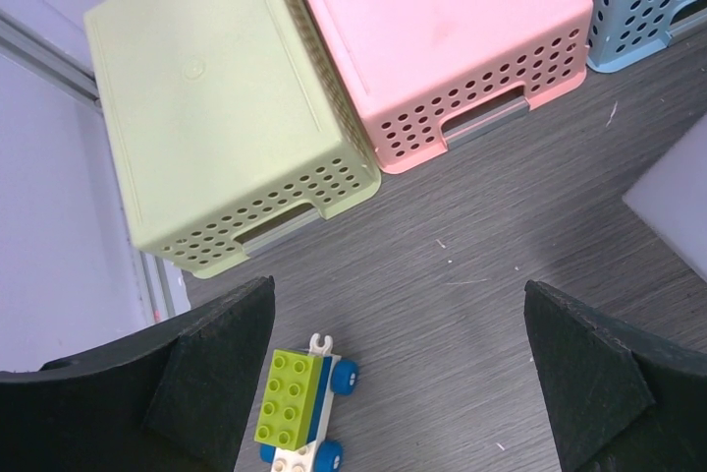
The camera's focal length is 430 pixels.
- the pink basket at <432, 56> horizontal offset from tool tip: right 0.023 m
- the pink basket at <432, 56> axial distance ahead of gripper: 0.230 m
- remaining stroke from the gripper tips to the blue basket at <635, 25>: 0.270 m
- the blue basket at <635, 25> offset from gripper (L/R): right 0.190 m
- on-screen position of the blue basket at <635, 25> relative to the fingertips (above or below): above
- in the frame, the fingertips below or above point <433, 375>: above
